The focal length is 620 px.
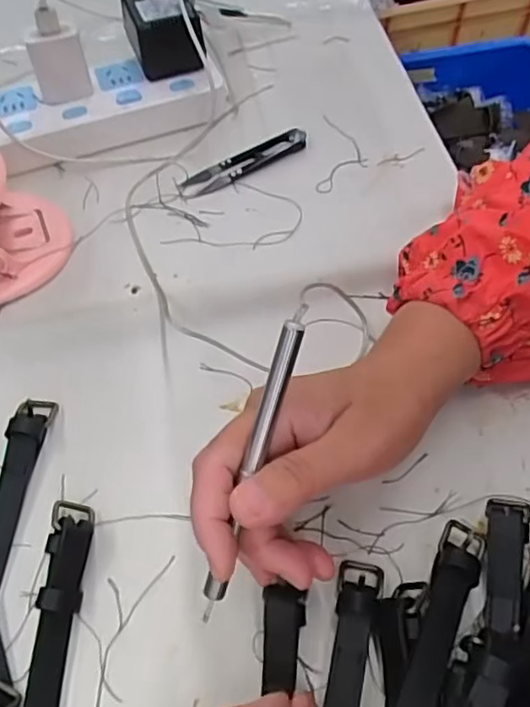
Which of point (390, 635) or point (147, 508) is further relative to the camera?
point (147, 508)

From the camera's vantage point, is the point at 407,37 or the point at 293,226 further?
the point at 407,37

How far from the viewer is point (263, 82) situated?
0.507m

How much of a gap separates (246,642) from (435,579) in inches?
3.68

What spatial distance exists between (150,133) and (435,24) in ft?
2.988

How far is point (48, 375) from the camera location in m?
0.367

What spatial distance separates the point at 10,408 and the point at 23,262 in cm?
10.0

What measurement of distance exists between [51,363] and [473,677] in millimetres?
273

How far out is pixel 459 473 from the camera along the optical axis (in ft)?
1.097

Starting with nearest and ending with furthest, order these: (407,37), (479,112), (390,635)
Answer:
(390,635)
(479,112)
(407,37)

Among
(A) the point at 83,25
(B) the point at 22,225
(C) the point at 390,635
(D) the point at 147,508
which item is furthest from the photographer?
(A) the point at 83,25

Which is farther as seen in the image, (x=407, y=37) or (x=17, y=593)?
(x=407, y=37)

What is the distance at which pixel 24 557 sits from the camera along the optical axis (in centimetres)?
31.2

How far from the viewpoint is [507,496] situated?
0.327 metres

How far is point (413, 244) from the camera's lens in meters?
0.358

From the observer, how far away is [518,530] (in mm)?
302

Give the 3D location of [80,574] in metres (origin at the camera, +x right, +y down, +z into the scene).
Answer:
(-0.090, 0.108, 0.304)

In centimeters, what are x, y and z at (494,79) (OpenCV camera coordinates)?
(38.1, -45.5, 102.2)

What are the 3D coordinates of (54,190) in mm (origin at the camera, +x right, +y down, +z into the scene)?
(-151, -117, 443)

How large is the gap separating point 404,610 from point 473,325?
141 mm

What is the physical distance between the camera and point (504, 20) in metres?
1.188

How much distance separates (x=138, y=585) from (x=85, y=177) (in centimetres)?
29.3

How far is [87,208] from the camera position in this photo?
43.7 centimetres
